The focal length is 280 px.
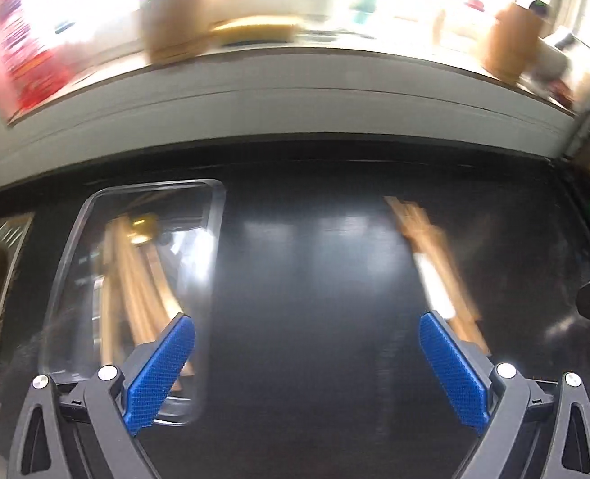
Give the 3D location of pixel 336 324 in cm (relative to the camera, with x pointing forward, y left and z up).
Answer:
(27.8, -4.3, -8.9)

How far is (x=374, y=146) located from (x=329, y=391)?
344mm

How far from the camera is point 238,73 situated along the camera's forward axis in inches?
11.82

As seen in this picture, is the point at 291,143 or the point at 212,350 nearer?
the point at 212,350

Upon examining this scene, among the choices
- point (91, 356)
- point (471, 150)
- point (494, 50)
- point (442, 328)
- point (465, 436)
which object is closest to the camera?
point (442, 328)

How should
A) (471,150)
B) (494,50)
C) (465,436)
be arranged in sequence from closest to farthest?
(465,436), (494,50), (471,150)

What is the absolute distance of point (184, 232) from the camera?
0.336m

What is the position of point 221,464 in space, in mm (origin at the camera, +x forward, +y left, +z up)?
(195, 73, -217)

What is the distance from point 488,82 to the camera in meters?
0.298

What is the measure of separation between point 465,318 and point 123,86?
52.4 centimetres

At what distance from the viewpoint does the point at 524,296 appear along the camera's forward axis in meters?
0.287

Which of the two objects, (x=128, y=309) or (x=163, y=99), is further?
(x=163, y=99)

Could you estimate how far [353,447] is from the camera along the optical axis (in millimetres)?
207

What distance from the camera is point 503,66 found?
0.271m

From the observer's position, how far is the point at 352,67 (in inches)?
11.83

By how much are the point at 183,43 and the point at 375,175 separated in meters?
0.326

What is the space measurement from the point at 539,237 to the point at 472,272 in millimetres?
201

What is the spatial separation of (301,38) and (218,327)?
36.1cm

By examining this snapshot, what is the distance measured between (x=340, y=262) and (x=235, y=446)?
23.3 centimetres

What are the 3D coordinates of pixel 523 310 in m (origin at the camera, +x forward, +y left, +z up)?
(0.276, -0.314, -0.100)

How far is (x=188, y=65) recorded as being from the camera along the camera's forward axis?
27.9cm

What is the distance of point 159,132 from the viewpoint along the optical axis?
0.357 m

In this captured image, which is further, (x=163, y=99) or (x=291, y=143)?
(x=291, y=143)
